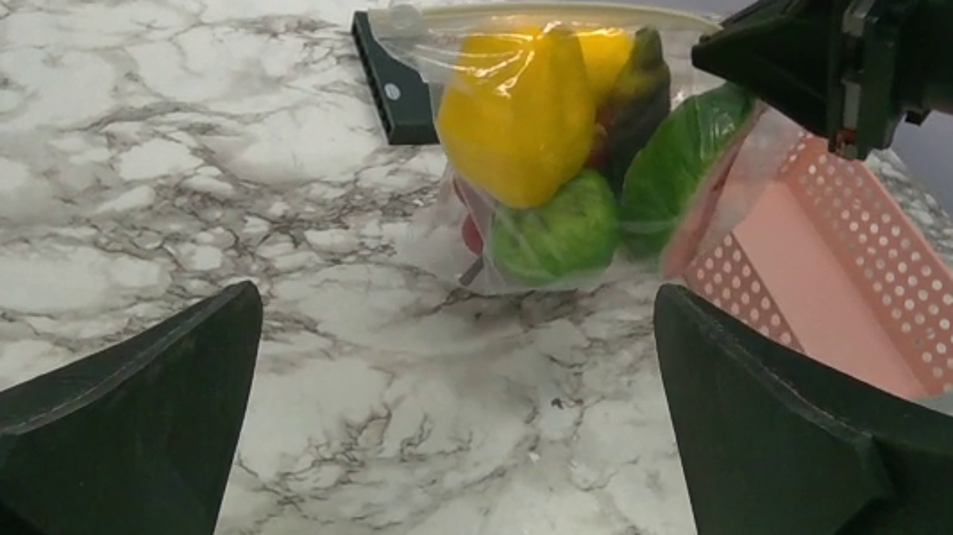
What's the left-right separation from the fingertips to the yellow pepper at column 515, row 108? Use mm. Answer in JSON. Use signs: + is right. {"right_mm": 19}
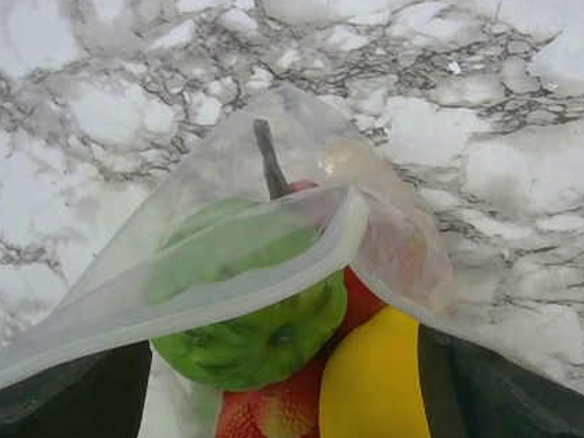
What's the left-right separation from the fingertips to the green fruit at column 255, row 349? Use mm. Answer in JSON. Use signs: + is right. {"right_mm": -13}
